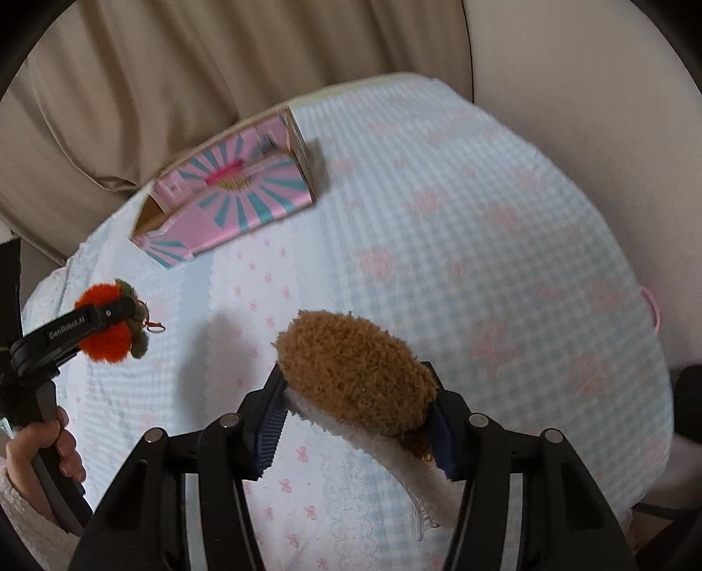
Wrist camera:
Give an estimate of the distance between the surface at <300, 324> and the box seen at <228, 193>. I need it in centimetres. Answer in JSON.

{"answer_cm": 30.2}

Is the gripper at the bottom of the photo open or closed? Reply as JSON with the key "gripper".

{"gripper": "open"}

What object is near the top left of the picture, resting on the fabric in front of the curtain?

It is an open box with a sunburst pattern.

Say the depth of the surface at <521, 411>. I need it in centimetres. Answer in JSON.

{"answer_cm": 18.6}

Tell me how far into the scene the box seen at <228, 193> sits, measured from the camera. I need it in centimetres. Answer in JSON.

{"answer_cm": 31.6}

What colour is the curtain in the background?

The curtain is beige-brown.

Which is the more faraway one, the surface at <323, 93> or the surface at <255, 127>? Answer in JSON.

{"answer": "surface at <323, 93>"}

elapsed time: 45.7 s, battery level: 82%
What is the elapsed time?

The elapsed time is 45.7 s.

